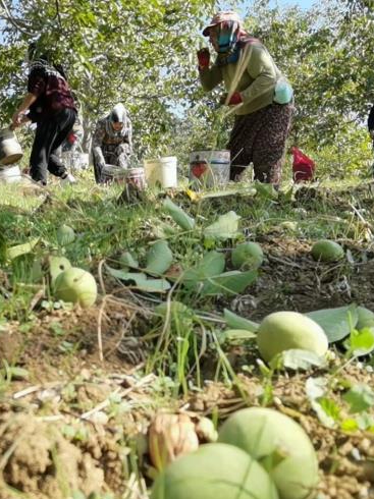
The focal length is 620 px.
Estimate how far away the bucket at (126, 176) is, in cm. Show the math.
Edge pixels: (110, 177), (144, 178)
Real size ≈ 29.0 cm
Apparent size = √((144 - 110)² + (178 - 177)²) = 34 px
Depth = focal length × real size / apparent size = 620 × 29.0 / 34 = 528.8 cm
